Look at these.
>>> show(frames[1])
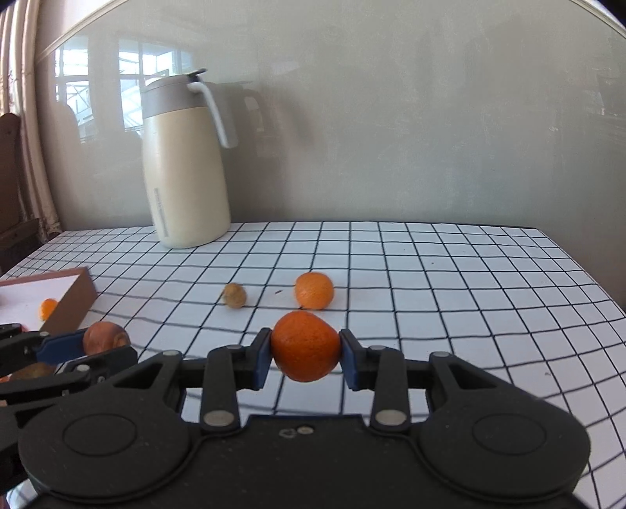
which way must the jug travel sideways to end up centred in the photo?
right
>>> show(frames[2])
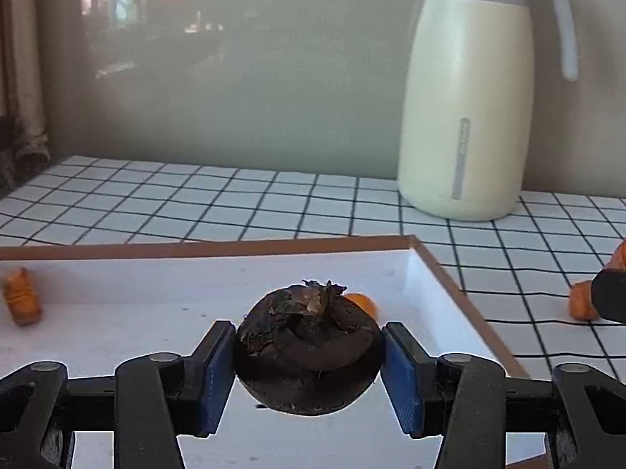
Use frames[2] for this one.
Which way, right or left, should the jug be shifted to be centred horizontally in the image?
left
